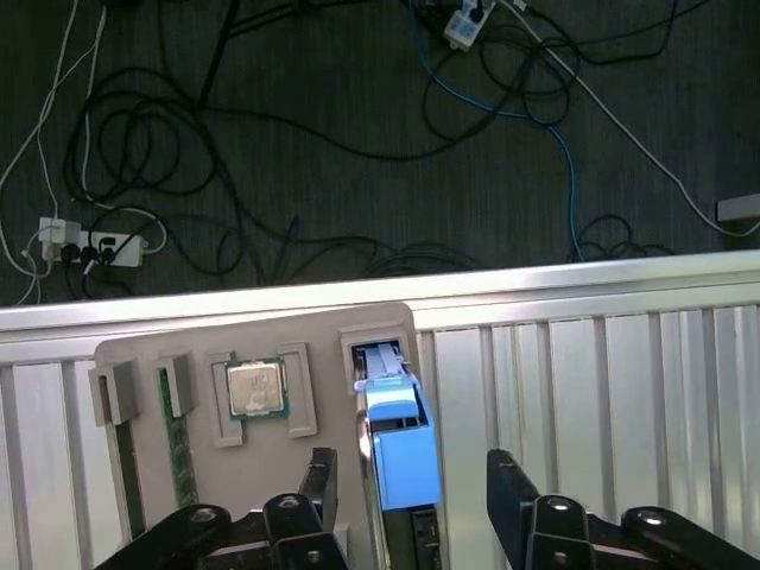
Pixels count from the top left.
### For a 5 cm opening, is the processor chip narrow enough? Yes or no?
Yes

